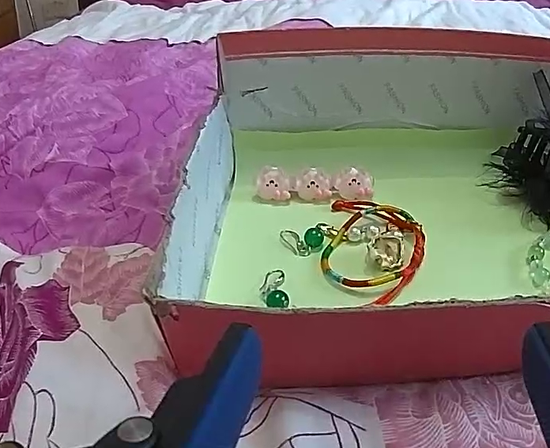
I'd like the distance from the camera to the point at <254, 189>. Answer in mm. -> 279 mm.
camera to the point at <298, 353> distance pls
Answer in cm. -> 15.9 cm.
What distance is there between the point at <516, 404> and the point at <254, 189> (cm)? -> 18.1 cm.
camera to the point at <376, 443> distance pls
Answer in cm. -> 15.0 cm.
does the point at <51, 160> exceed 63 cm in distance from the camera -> No.
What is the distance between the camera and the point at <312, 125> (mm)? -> 287 mm.
